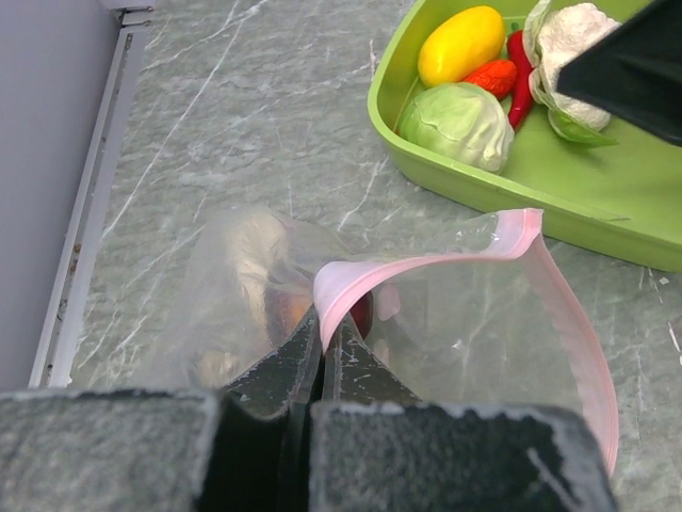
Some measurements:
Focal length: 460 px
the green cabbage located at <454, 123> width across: 9 centimeters
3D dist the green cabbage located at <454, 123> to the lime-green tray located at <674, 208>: 23 centimeters
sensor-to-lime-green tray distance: 42 centimeters
